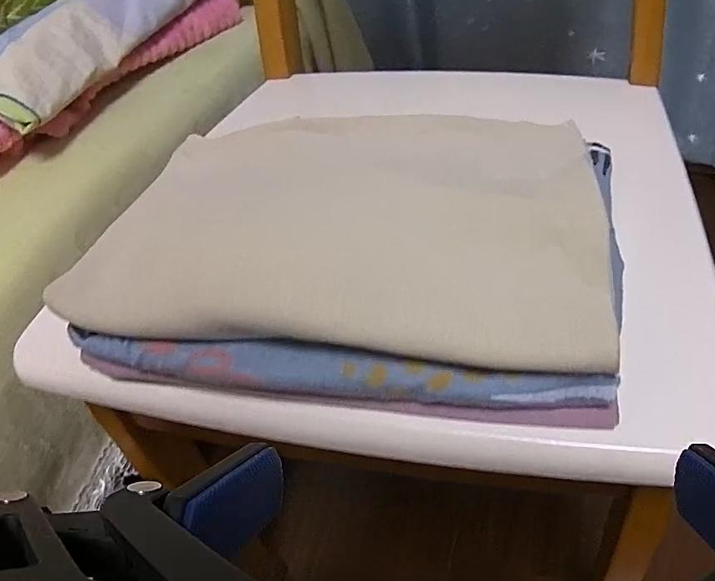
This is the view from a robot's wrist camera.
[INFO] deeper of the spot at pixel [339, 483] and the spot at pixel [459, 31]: The spot at pixel [459, 31].
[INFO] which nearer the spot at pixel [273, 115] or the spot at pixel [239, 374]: The spot at pixel [239, 374].
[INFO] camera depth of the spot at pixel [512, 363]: 22.6 cm.
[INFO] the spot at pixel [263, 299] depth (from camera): 25.6 cm.
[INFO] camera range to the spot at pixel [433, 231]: 27.7 cm.
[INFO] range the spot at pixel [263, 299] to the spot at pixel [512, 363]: 10.3 cm.
